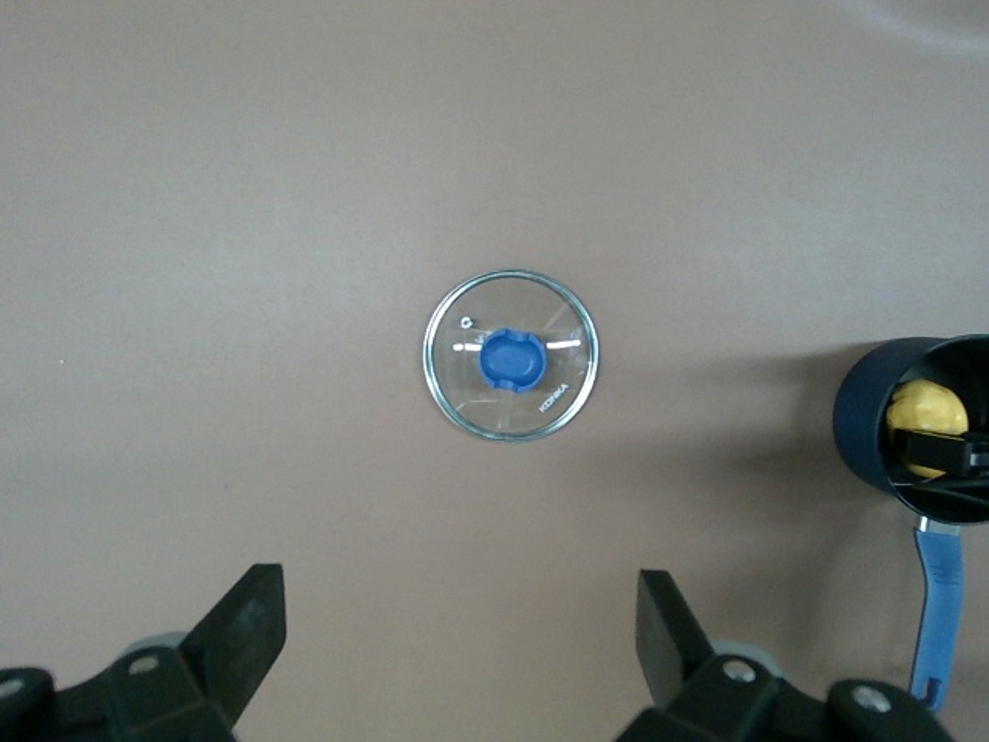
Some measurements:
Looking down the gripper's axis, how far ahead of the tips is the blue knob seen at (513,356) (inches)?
15 in
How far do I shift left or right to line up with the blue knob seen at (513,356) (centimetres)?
Right: 2 cm
